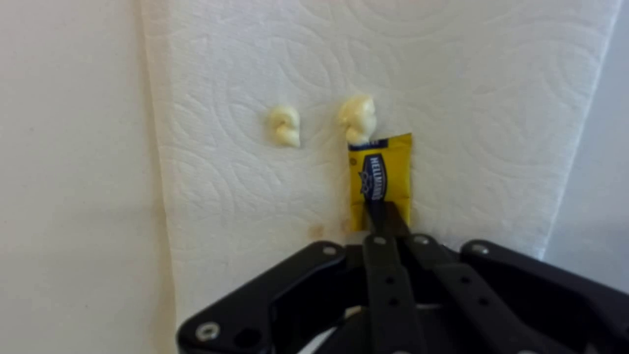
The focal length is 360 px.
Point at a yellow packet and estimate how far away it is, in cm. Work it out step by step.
Position in the image: (381, 158)
Edge pixels: (350, 183), (409, 181)
Span in pixels = sqrt((409 - 350)^2 + (183 - 181)^2) = 59 px
Real span ≈ 2.7 cm
Depth = focal length * real span / span in pixels = 360 * 2.7 / 59 = 16.5 cm
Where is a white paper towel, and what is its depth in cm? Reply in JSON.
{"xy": [474, 69], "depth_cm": 14.2}
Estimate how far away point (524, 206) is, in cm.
15.7
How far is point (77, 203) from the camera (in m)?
0.181
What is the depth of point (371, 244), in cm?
12.4
